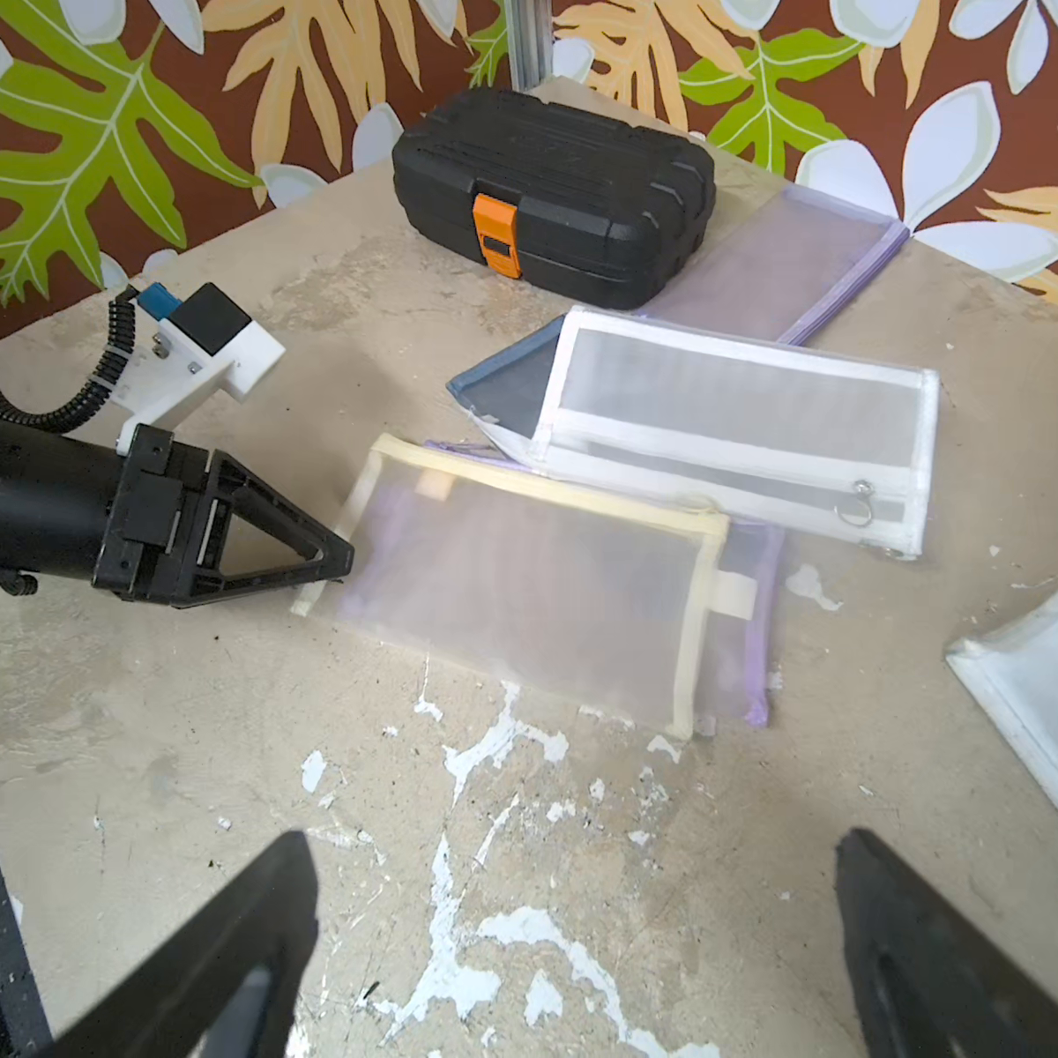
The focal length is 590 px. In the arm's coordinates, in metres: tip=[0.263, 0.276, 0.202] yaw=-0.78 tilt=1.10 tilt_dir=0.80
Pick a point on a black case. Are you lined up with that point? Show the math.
Black case: pixel (608, 185)
Spot straight below the gripper: (586, 946)
Gap right in the image ≈ 0.020 m
Gap up in the image ≈ 0.423 m
Image right, in the arm's axes = (cos(yaw), sin(yaw)) = (cos(-0.78), sin(-0.78)) = (0.711, -0.703)
Image up, in the arm's axes = (-sin(yaw), cos(yaw)) = (0.703, 0.711)
Move = gap right · image right + gap up · image up = 0.020 · (0.711, -0.703) + 0.423 · (0.703, 0.711) = (0.312, 0.287) m
New position = tip + move = (0.263, 0.276) + (0.312, 0.287) = (0.575, 0.563) m
Distance to move = √(0.312² + 0.287²) = 0.424 m
Lined up (within 0.02 m)? 0.424 ≥ 0.02, so no
